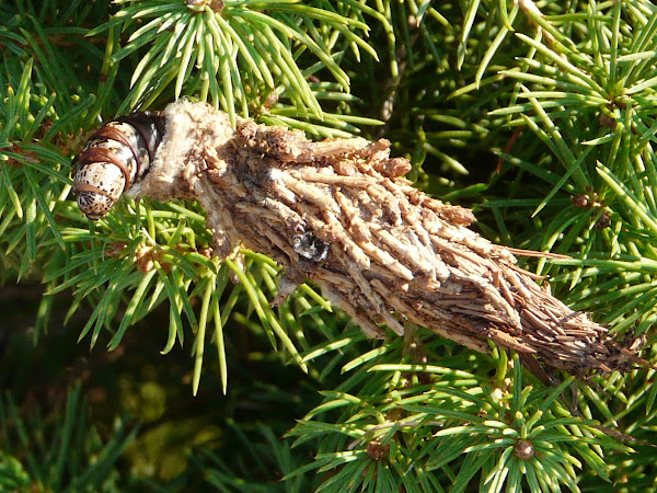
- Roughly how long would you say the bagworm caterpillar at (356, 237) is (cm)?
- ~4.2 centimeters
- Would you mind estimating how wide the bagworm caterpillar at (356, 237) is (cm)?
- ~1.2 centimeters
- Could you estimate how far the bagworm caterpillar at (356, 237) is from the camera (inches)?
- ~3.1 inches
